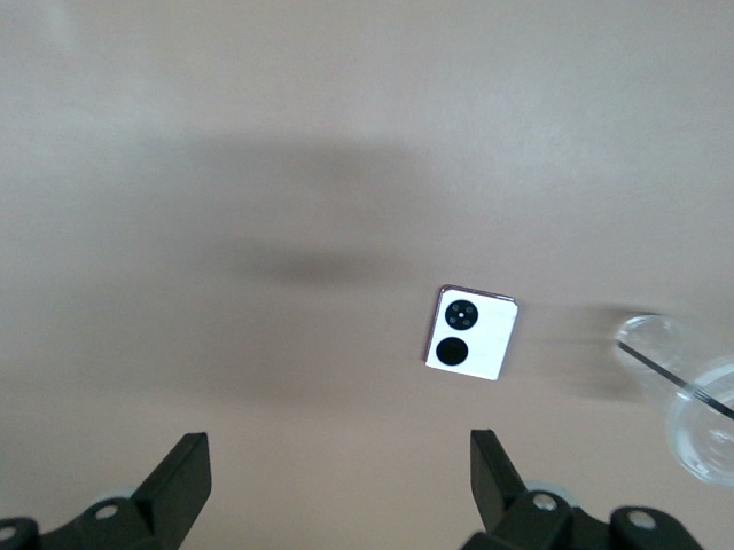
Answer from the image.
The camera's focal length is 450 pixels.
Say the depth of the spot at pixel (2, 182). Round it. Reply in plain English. Roughly 18 inches.
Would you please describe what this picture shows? A small white device with two round black circles lies on a plain pale surface, with a clear glass to its right and black gripper fingers at the bottom edge.
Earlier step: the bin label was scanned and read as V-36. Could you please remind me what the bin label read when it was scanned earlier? The bin label read V-36.
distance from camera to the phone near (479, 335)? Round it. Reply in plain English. Roughly 17 inches.
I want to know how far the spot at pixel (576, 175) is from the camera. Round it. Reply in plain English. Somewhere near 15 inches.
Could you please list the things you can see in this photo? I can see a white phone-like device with two black circles, a clear glass with a thin dark stick, and two black gripper fingers.
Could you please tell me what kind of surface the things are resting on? A plain, smooth beige-grey surface.
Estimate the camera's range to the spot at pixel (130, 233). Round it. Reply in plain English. 18 inches from the camera.
